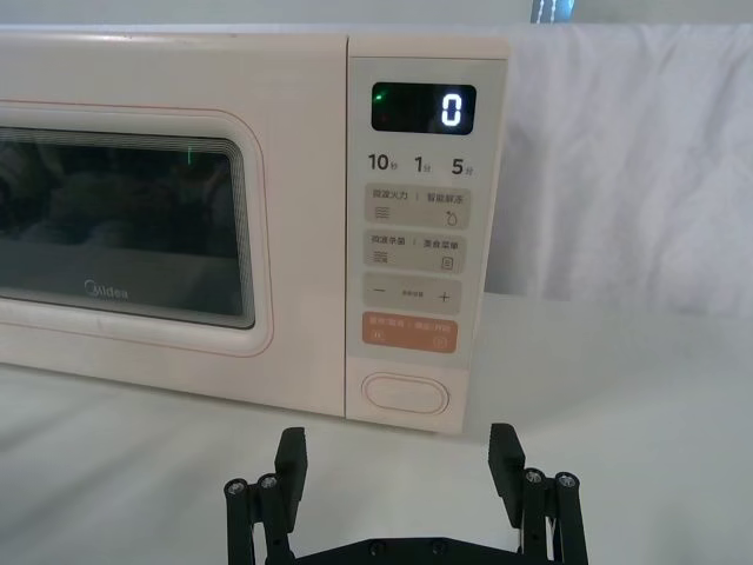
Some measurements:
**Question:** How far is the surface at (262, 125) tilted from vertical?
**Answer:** 1°

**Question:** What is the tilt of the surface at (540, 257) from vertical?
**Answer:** 2°

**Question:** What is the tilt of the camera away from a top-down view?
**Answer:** 66°

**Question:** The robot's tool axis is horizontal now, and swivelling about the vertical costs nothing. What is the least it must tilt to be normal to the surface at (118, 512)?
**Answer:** 90°

